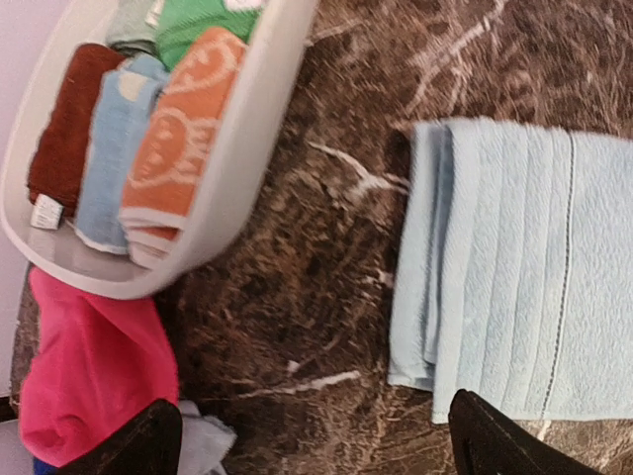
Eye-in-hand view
The distance of the surface at (200, 369) from the pink towel at (90, 367) is about seventy-eight millimetres.
The pink towel at (90, 367) sits one hundred seventy-six millimetres from the camera.
The real-world distance between the surface at (214, 301) and the surface at (133, 114) is approximately one hundred thirty-eight millimetres.
The estimated depth of the surface at (53, 446) from the camera is one hundred fifty-one millimetres.
The 3D distance between the surface at (202, 372) and the surface at (79, 24) comes to three hundred fifty-nine millimetres.
The distance from the surface at (53, 446) to the surface at (317, 219) is two hundred thirty-seven millimetres.
